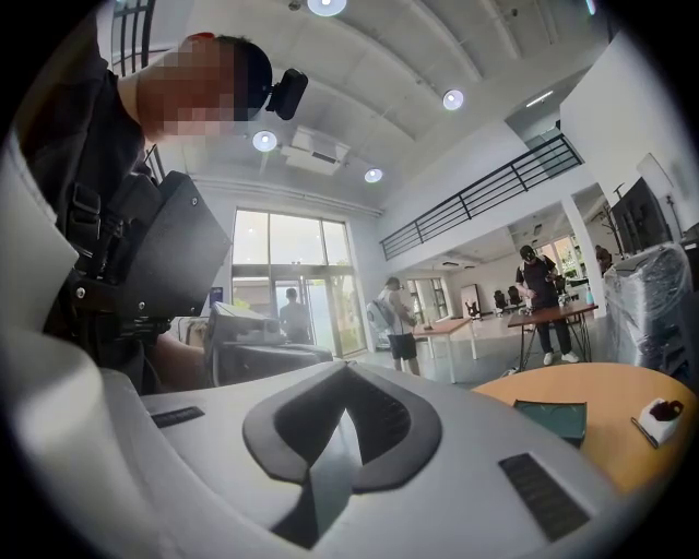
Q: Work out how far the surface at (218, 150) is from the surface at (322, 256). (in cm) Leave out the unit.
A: 453.9
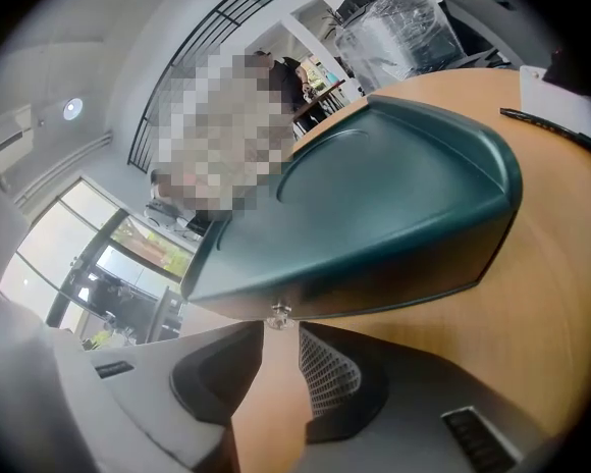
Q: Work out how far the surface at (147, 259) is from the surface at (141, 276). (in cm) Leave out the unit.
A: 52.7
